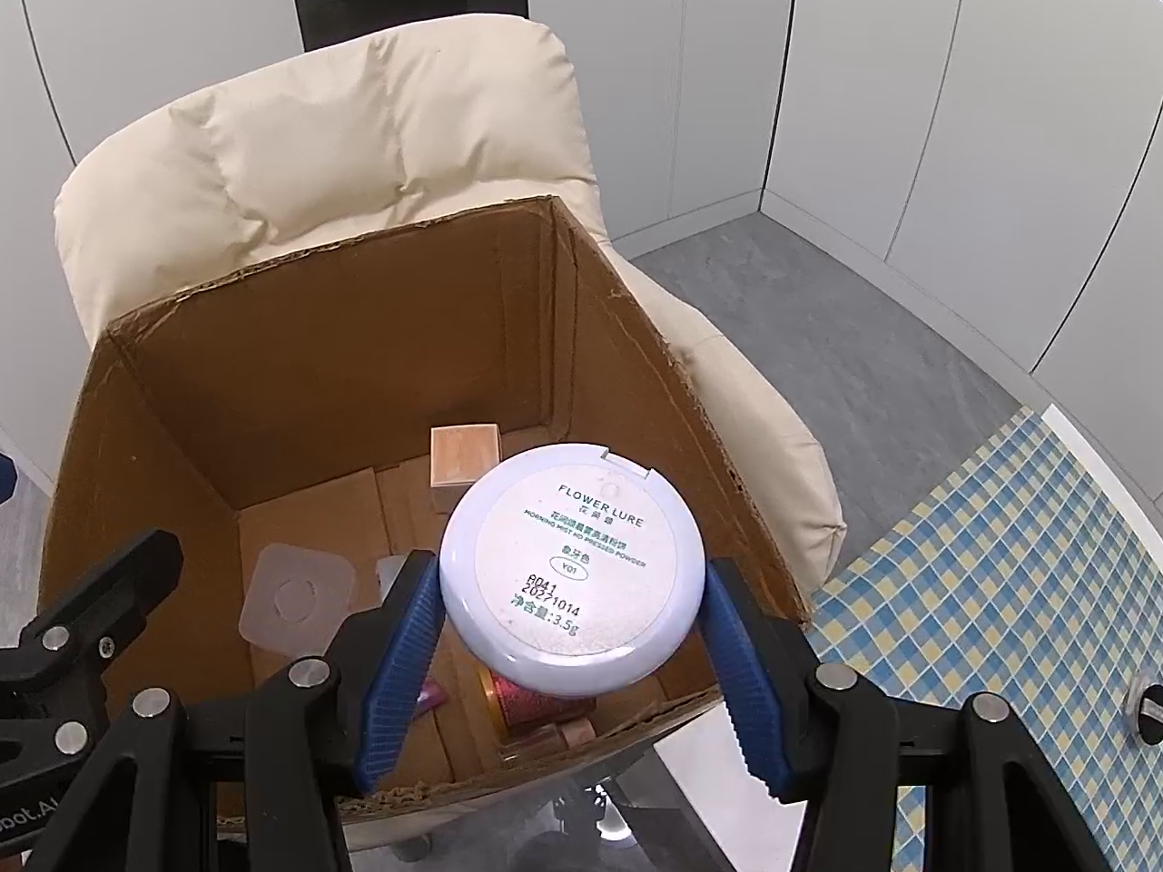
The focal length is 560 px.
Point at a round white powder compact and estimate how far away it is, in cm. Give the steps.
Pixel: (571, 560)
Edge pixels: (452, 513), (690, 626)
Size in pixels = √((690 − 452)² + (626 − 513)²) = 263 px
Real size ≈ 5.5 cm
Depth = focal length × real size / size in pixels = 560 × 5.5 / 263 = 11.7 cm
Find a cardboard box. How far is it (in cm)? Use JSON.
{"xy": [253, 408], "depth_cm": 34.3}
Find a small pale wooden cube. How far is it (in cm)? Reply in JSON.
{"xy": [465, 453], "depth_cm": 39.7}
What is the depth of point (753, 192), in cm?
142.6
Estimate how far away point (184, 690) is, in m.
0.24
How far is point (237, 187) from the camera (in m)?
0.40
